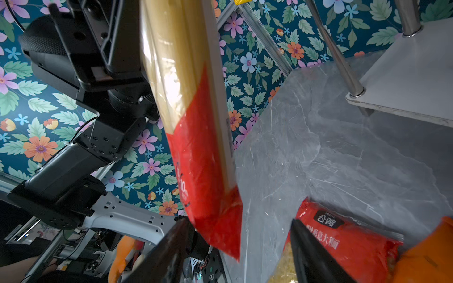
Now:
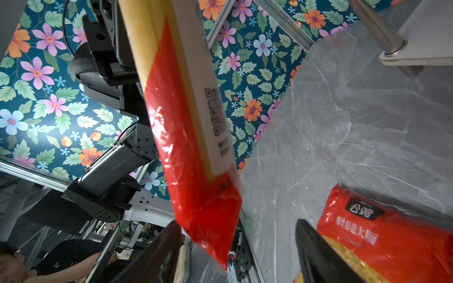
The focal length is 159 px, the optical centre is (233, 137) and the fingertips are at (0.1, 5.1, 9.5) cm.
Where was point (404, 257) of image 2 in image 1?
[358, 258]
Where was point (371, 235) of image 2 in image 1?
[334, 240]
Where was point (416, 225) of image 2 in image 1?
[365, 233]
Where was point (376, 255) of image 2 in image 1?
[337, 256]
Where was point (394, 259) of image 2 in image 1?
[350, 259]
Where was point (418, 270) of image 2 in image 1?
[367, 268]
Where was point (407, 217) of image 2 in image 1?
[360, 227]
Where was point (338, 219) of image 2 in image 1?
[307, 227]
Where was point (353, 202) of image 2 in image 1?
[320, 213]
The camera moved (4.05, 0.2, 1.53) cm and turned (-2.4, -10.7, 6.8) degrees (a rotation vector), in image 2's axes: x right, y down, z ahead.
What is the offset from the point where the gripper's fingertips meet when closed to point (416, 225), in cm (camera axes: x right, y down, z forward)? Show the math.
In image 1: (365, 233)
Lens distortion: small
Corrected for the turn = (365, 233) rotated by (2.4, 10.7, -6.8) degrees = (434, 222)
Parallax in x = 434 − 416 = 18 px
Pixels from centre = 434 − 233 = 201 px
Depth = (focal length × move right − pixels from centre × move ahead) ÷ parallax = (159 × 4.05 − 201 × 1.53) ÷ 18 = (643.95 − 307.53) ÷ 18 = 336.42 ÷ 18 = 18.7 cm
Right of the camera ≈ 21.6 cm
Down from the camera ≈ 9.8 cm
Offset = (right, down, depth) − fingertips = (21.6, 9.8, 18.7) − (0.1, 5.1, 9.5) = (21.5, 4.7, 9.2) cm
Between the fingers? no
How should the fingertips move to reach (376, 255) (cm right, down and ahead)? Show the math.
In image 1: (337, 256)
Lens distortion: small
Corrected for the turn = (337, 256) rotated by (2.4, 10.7, -6.8) degrees = (397, 248)
Parallax in x = 397 − 376 = 21 px
Pixels from centre = 397 − 233 = 164 px
Depth = (focal length × move right − pixels from centre × move ahead) ÷ parallax = (159 × 4.05 − 164 × 1.53) ÷ 21 = (643.95 − 250.92) ÷ 21 = 393.03 ÷ 21 = 18.7 cm
Right of the camera ≈ 16.9 cm
Down from the camera ≈ 13.0 cm
Offset = (right, down, depth) − fingertips = (16.9, 13.0, 18.7) − (0.1, 5.1, 9.5) = (16.8, 7.9, 9.2) cm
Between the fingers? no
